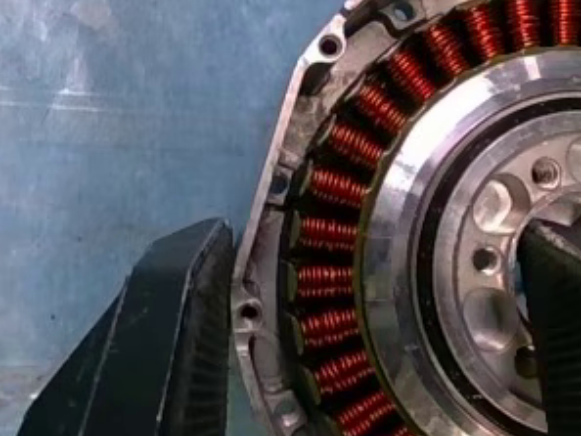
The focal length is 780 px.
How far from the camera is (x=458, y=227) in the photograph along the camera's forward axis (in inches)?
4.11

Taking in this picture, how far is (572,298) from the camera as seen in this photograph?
0.087 meters

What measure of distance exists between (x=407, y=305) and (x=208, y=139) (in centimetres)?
4.0

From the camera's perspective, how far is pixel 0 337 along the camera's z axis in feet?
0.365

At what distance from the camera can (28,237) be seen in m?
0.112

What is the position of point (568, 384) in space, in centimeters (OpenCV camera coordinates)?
(3.2, 1.9, 8.9)

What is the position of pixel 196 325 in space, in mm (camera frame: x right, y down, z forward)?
(-9, 11, 76)

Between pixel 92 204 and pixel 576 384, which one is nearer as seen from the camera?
pixel 576 384

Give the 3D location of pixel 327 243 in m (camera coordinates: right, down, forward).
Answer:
(0.005, 0.003, 0.106)

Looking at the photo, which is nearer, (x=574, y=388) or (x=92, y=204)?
(x=574, y=388)

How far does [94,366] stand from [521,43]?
0.073 m

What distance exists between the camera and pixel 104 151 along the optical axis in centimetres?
11.5

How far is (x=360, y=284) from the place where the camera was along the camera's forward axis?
0.345 ft

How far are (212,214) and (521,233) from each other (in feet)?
0.151

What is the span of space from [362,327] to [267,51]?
0.047 meters

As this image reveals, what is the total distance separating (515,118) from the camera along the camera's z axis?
0.105 metres

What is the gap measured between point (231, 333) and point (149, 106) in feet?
0.122

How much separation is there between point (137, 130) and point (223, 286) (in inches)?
1.26

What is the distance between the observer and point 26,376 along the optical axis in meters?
0.112

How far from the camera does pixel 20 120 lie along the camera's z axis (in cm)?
11.2
